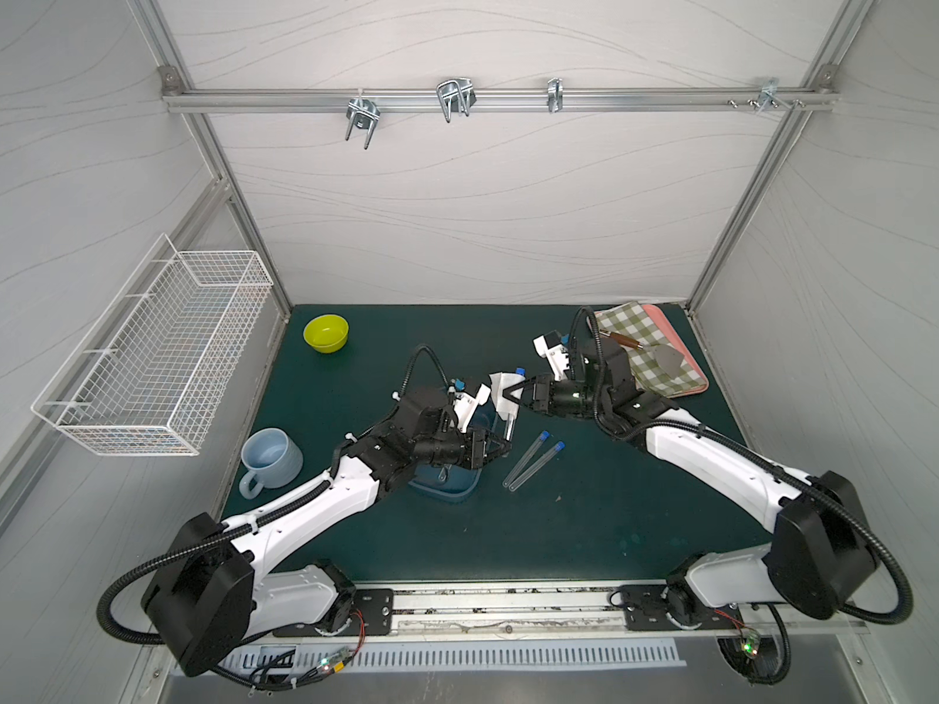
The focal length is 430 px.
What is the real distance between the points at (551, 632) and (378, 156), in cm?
97.6
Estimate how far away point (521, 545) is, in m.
0.821
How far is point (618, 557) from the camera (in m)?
0.817
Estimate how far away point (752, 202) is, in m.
0.992
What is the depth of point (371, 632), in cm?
72.9
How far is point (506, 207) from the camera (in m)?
1.045
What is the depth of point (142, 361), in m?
0.689
